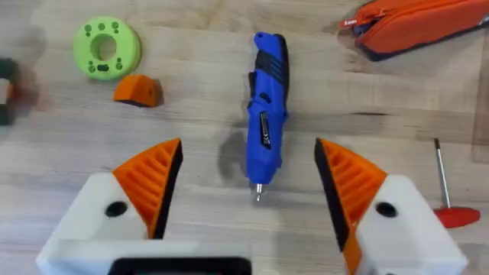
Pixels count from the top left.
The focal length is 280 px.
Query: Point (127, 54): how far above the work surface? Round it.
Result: Its height is 2 cm.
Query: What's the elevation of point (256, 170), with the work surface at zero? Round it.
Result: Its height is 4 cm.
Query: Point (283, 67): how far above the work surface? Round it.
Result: Its height is 3 cm.
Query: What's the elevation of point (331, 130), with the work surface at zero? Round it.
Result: Its height is 0 cm.
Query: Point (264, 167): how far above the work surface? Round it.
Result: Its height is 4 cm.
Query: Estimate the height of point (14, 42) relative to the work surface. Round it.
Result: It's 0 cm up.
